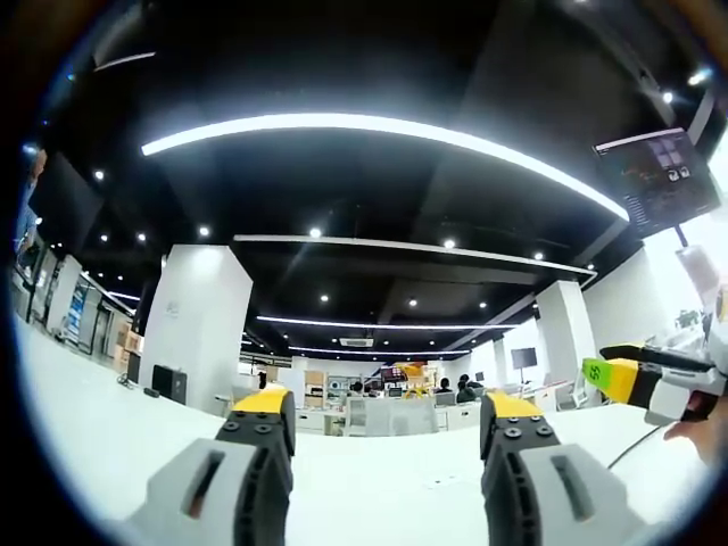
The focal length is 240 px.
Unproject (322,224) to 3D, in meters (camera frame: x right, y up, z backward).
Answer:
(-0.840, 0.757, -3.192)

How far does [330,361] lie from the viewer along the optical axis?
562.3cm

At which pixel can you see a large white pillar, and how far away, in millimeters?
[196,324], 2066 millimeters

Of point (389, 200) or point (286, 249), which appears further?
point (286, 249)

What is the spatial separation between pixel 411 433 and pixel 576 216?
3700 millimetres

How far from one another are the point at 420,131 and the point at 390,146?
2.454ft

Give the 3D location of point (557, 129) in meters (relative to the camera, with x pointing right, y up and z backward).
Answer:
(1.810, 1.560, -1.620)

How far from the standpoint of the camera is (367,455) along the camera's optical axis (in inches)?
22.20

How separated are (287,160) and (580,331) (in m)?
5.162

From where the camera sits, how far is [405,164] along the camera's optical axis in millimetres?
2360

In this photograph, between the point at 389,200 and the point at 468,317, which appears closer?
the point at 389,200

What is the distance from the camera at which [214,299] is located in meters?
2.344

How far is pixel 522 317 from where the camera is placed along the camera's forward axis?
5797mm

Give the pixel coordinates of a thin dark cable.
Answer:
[630,448]

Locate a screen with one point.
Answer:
(661, 176)

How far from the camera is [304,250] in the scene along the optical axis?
3.486 meters

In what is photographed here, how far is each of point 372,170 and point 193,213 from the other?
2.661 metres

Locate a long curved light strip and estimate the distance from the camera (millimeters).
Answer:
[375,127], 1446 millimeters

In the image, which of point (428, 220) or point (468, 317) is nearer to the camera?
point (428, 220)

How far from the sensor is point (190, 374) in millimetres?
1782

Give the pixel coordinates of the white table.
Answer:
(375, 506)

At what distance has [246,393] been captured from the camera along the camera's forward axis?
187.9cm
